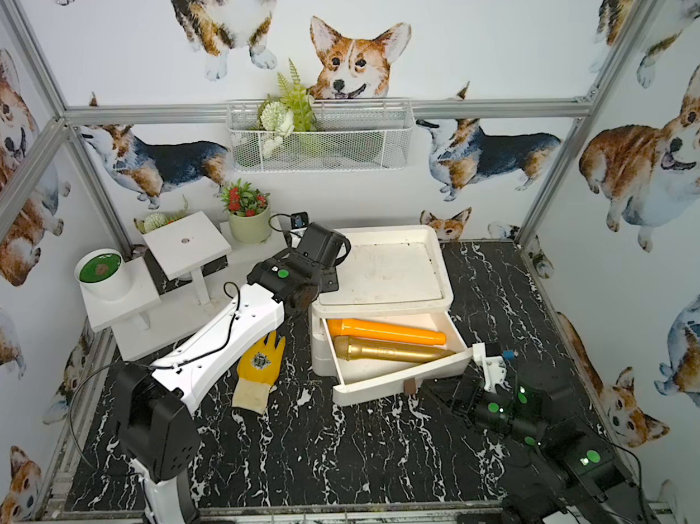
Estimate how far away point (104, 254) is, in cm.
90.4
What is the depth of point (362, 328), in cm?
81.0
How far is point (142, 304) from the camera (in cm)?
90.6
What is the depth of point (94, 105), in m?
0.94
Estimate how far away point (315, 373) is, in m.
0.97
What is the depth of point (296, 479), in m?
0.83
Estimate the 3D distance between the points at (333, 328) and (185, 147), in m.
0.60
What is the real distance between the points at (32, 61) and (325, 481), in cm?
101.8
